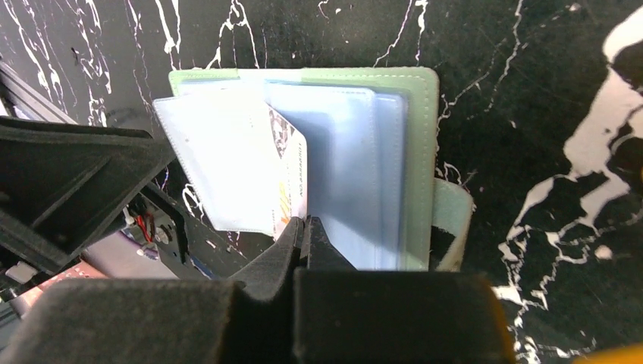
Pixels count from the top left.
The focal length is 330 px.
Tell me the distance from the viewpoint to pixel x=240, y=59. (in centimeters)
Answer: Estimated at 16.5 cm.
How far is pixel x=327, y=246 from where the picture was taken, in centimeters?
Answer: I'd estimate 10.4 cm.
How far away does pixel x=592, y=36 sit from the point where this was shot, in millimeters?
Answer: Roughly 85 mm from the viewpoint.
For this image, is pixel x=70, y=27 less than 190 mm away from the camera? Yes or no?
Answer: No
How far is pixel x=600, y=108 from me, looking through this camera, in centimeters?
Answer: Roughly 9.0 cm.
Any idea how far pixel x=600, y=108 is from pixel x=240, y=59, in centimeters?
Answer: Estimated: 14.6 cm.
